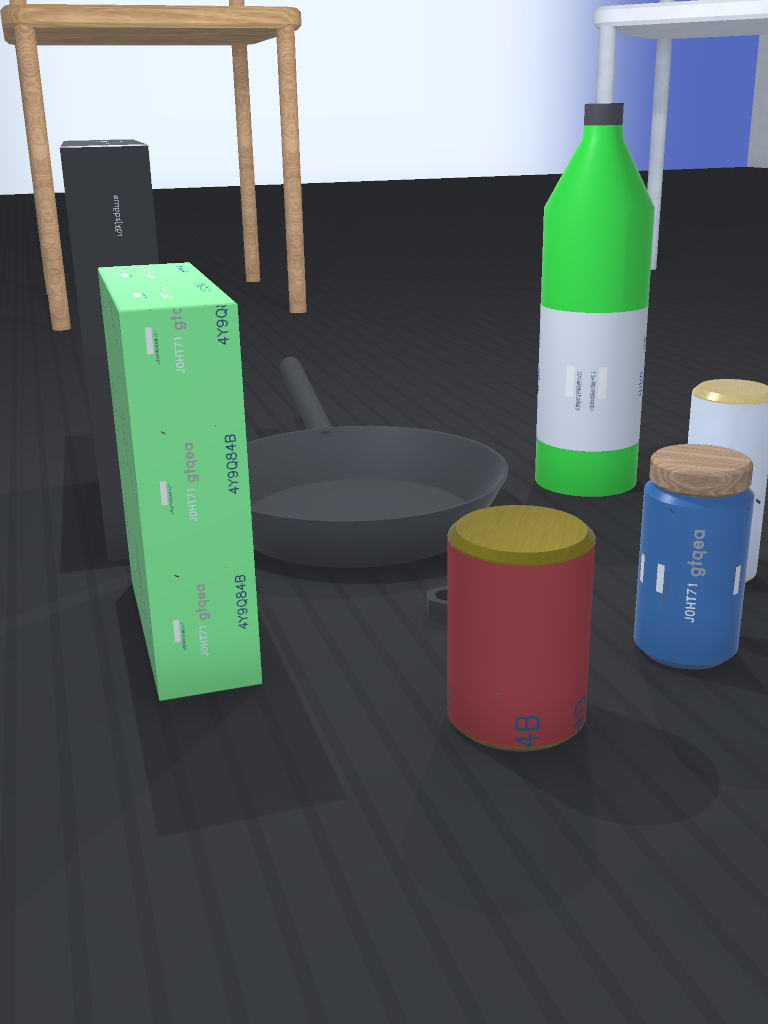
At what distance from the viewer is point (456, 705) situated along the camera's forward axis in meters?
0.556

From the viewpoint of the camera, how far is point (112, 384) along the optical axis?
2.217 feet

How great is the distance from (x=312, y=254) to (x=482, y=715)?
6.887 ft

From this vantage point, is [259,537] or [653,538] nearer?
[653,538]

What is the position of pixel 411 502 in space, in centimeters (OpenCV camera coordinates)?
(2.3, -0.8, 88.7)

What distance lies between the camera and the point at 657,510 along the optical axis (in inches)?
23.59

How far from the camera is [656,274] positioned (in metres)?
2.107

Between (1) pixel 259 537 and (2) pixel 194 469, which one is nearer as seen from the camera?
(2) pixel 194 469

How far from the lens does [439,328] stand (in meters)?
1.621

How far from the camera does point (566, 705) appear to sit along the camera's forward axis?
0.541m

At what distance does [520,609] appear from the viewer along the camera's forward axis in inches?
20.25

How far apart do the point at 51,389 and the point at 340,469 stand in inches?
20.42

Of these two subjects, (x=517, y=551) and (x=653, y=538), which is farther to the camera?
(x=653, y=538)

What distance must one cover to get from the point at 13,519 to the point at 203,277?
1.152 feet

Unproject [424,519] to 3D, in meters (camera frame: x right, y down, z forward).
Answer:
(0.028, 0.005, 0.748)

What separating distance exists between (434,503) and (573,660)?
0.363m

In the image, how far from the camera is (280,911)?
17.32 inches

